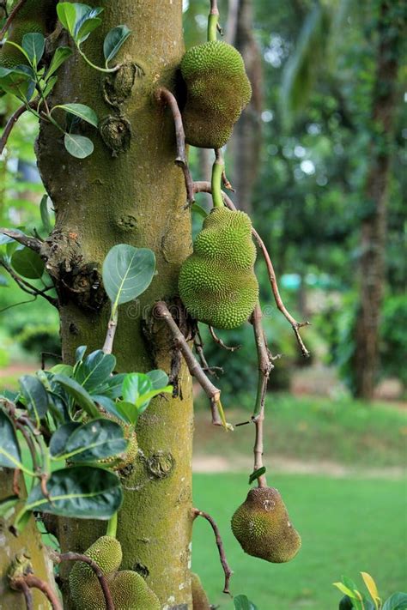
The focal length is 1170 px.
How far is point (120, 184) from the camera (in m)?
2.18
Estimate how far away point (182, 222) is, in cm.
223.2
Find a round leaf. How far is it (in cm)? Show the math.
Pixel: (127, 273)
Edge pixels: (112, 303), (140, 248)
Apparent size = sqrt((140 - 112)^2 + (303 - 248)^2) = 62 px
Real size ≈ 10.7 cm
Depth = focal length * real size / apparent size = 1170 * 10.7 / 62 = 201.9 cm
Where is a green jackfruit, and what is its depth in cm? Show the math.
Pixel: (221, 271)
Edge pixels: (215, 327), (227, 209)
Apparent size = sqrt((227 - 215)^2 + (327 - 209)^2) = 119 px
Real size ≈ 21.7 cm
Depth = focal length * real size / apparent size = 1170 * 21.7 / 119 = 213.4 cm
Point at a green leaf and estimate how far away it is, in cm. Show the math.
Pixel: (77, 494)
Edge pixels: (26, 500), (120, 489)
Apparent size = sqrt((120 - 26)^2 + (500 - 489)^2) = 95 px
Real size ≈ 13.7 cm
Depth = focal length * real size / apparent size = 1170 * 13.7 / 95 = 168.7 cm
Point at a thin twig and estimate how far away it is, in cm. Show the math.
Pixel: (269, 264)
Edge pixels: (203, 180), (308, 355)
Apparent size = sqrt((308 - 203)^2 + (355 - 180)^2) = 204 px
Real size ≈ 40.0 cm
Depth = focal length * real size / apparent size = 1170 * 40.0 / 204 = 229.4 cm
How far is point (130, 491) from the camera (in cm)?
211.9
